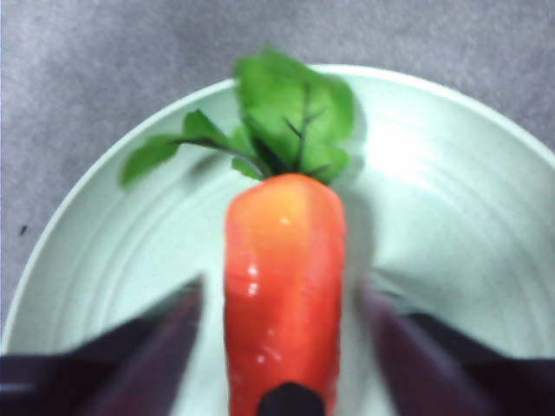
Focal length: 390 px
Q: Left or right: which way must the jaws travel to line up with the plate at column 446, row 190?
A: Right.
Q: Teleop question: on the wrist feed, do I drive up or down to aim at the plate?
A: Up.
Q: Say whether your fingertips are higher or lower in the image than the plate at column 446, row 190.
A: Lower.
